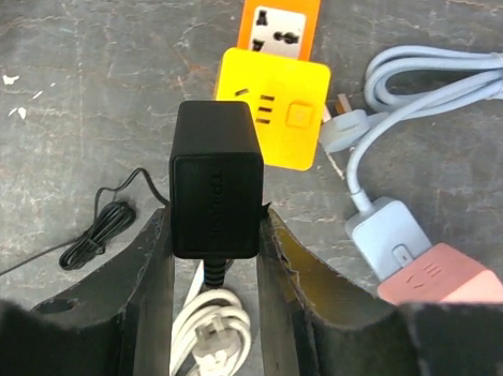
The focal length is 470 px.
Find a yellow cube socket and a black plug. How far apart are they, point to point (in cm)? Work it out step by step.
Yellow cube socket: pixel (280, 84), depth: about 25.0 cm
Black plug: pixel (217, 158), depth: about 12.6 cm
Offset across the image: about 5.3 cm
Depth offset = 25.0 - 12.6 = 12.4 cm
Total distance = sqrt(offset across the image^2 + depth offset^2) = sqrt(5.3^2 + 12.4^2) = 13.5 cm
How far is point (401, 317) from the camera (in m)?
0.04
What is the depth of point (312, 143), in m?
0.26
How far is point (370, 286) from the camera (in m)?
0.36
